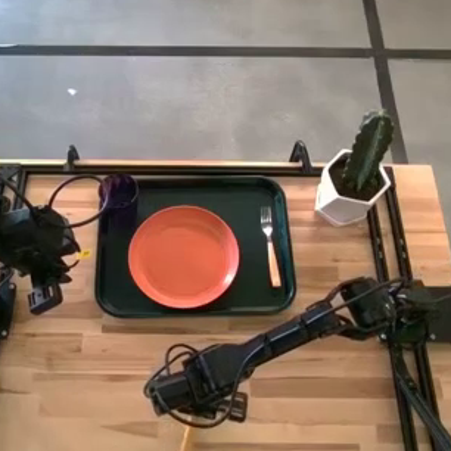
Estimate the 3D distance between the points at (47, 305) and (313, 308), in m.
0.405
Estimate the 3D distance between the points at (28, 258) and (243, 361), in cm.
37.1
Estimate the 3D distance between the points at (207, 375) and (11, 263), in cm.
35.3
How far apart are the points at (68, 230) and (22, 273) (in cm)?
10.7
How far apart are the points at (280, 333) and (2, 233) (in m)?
0.432
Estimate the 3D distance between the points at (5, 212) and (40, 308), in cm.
16.2
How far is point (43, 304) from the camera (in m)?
0.727
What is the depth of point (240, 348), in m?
0.740
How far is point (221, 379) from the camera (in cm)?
73.6
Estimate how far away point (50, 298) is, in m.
0.723
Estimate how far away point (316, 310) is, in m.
0.696
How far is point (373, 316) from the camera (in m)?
0.706
